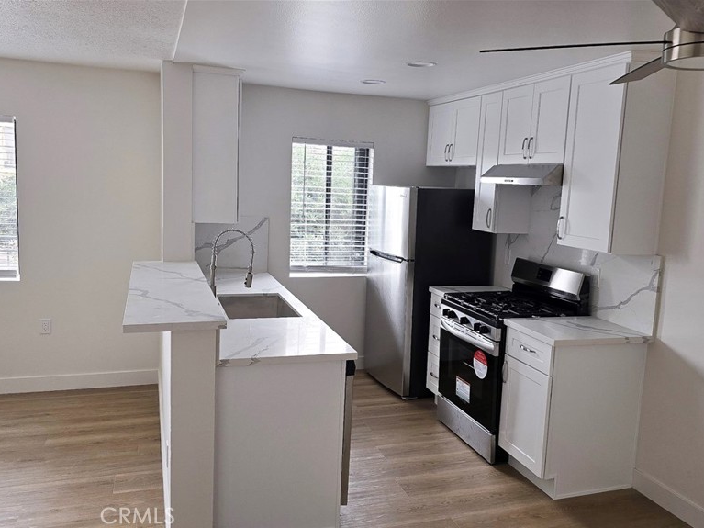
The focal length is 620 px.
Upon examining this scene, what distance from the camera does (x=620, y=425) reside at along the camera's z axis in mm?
3341

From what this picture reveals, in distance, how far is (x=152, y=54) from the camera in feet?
12.7

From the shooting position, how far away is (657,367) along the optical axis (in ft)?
10.7

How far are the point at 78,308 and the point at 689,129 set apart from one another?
13.8 feet

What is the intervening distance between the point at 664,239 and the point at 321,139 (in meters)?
2.76

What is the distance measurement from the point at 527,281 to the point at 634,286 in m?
0.89

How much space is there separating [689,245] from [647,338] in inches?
21.5

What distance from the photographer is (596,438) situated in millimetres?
3295

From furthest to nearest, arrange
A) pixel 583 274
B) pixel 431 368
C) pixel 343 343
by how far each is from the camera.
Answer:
pixel 431 368, pixel 583 274, pixel 343 343

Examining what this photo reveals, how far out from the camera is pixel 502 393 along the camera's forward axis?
11.7ft

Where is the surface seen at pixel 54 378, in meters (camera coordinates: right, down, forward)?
(-2.19, 0.85, 4.72)

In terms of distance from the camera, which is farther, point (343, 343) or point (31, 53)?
point (31, 53)

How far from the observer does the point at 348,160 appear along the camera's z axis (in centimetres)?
519

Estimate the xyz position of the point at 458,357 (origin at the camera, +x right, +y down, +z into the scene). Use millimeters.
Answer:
(693, 608, 4007)

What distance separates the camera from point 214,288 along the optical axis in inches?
145

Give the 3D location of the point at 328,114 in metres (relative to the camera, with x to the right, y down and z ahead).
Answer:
(-0.19, -1.20, 5.00)

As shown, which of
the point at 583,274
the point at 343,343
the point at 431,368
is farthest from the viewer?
the point at 431,368

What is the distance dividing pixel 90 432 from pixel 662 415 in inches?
133

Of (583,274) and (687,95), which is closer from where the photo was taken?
(687,95)

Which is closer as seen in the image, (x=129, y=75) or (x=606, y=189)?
(x=606, y=189)

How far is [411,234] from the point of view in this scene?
4.49 m

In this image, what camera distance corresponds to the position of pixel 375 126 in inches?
202

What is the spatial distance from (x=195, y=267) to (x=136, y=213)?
1163 mm
